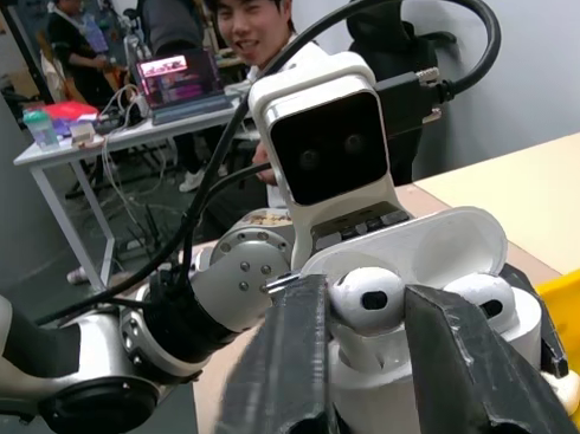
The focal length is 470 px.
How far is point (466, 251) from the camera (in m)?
0.13
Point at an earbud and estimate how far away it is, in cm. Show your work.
Position in the image: (368, 296)
Edge pixels: (366, 267), (366, 335)
Size in pixels = 335 - 267 = 68 px
Physical size ≈ 1.5 cm
Depth = focal length × physical size / size in pixels = 470 × 1.5 / 68 = 10.4 cm
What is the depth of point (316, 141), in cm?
16.7
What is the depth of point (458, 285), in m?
0.12
